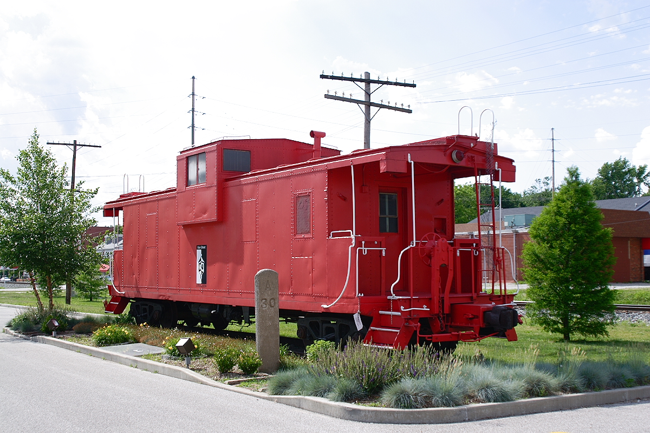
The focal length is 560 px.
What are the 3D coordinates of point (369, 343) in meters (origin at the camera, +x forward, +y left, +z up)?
(9.13, -0.72, -2.08)

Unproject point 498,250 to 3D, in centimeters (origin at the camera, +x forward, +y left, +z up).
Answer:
(1031, -321, -64)

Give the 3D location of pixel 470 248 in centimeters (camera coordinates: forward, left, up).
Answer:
(1034, -269, -59)

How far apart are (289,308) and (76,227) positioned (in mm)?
10087

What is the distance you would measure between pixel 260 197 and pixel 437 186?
12.1 ft

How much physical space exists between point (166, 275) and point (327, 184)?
7004mm

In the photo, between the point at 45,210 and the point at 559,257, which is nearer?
the point at 559,257

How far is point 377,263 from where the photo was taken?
990 cm

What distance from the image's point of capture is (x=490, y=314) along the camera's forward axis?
368 inches

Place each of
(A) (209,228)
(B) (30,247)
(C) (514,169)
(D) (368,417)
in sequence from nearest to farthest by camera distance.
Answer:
1. (D) (368,417)
2. (C) (514,169)
3. (A) (209,228)
4. (B) (30,247)

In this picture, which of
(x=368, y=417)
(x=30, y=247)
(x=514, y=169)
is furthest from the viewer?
(x=30, y=247)

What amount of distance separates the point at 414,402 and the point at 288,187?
5437 millimetres

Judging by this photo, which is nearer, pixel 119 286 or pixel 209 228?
pixel 209 228

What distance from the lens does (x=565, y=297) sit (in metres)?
13.7

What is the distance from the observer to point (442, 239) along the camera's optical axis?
9.45 m

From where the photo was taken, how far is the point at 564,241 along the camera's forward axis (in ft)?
45.8

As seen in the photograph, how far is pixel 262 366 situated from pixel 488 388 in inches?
150

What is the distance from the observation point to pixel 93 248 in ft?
59.8

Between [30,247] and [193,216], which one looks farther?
[30,247]

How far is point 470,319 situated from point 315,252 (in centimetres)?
295

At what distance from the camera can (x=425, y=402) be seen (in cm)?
676

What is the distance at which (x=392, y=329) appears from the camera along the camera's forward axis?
9047 mm

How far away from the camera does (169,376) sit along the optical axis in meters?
9.61
